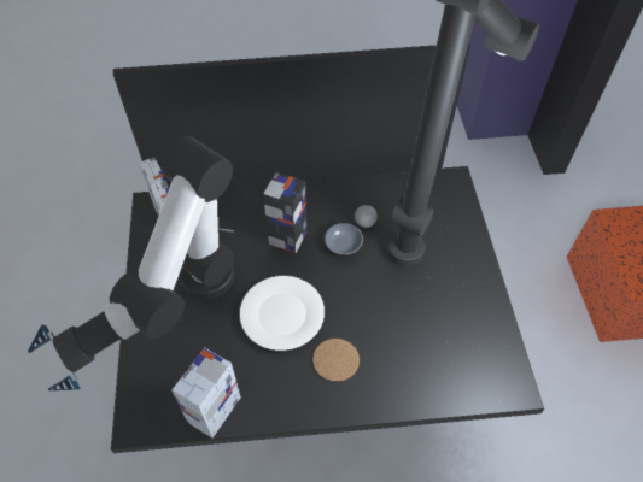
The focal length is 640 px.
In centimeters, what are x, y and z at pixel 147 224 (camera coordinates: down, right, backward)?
(-4.2, -44.8, -163.2)

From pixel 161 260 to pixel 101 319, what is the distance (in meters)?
0.15

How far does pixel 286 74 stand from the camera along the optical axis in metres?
1.69

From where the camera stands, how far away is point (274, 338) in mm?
1438

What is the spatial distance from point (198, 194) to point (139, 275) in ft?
0.62

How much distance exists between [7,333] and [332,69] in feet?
5.07

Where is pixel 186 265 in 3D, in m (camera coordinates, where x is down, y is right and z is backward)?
(0.056, -0.307, -1.437)

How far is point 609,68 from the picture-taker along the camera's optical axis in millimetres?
2290

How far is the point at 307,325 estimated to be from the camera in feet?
4.77

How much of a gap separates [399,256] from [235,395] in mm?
510

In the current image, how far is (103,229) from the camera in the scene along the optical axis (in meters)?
2.58

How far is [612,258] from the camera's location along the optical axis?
7.074ft

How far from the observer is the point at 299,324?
146.2 centimetres

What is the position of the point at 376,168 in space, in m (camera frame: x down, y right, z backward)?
(-0.231, 0.175, -2.029)

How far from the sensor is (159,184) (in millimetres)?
1485

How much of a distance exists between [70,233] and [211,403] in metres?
1.61

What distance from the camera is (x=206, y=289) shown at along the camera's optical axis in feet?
4.85
